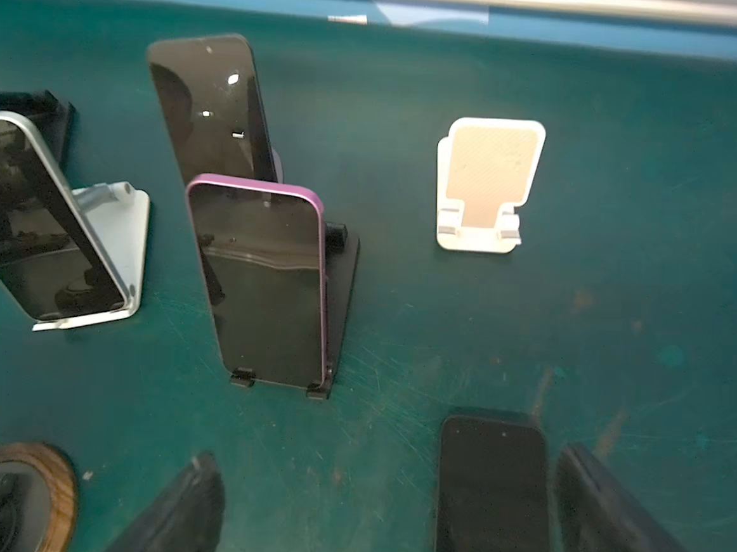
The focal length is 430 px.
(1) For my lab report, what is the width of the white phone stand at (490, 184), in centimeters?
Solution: Approximately 6.9 centimeters.
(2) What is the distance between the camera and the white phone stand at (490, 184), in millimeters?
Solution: Approximately 322 millimeters.
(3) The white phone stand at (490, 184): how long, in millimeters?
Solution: Approximately 107 millimeters.
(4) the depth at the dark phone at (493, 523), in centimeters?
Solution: Approximately 26.6 centimeters.
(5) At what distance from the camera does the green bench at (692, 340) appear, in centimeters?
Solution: Approximately 32.0 centimeters.
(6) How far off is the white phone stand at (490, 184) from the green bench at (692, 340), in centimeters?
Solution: Approximately 18.6 centimeters.
